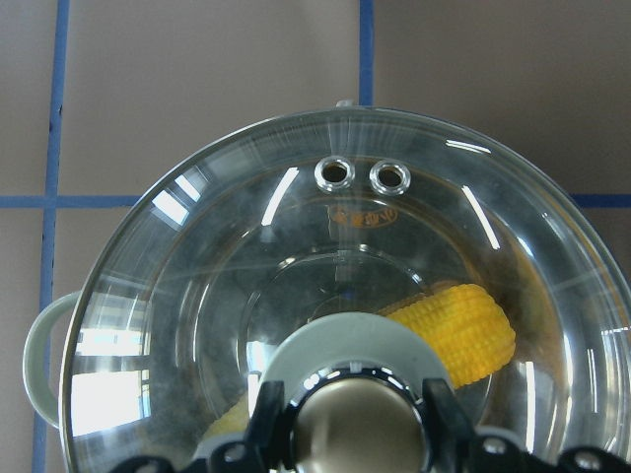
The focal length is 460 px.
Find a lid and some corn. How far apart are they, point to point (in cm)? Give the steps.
Lid: at (215, 229), depth ≈ 24.1 cm
Corn: at (460, 322), depth ≈ 23.7 cm
Gap in the image plane ≈ 13.8 cm
Depth gap = 24.1 − 23.7 = 0.4 cm
Straight-line distance = √(gap in the image plane² + depth gap²) = √(13.8² + 0.4²) = 13.8 cm
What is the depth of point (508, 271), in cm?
23.6
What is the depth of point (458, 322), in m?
0.24
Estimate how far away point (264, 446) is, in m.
0.11
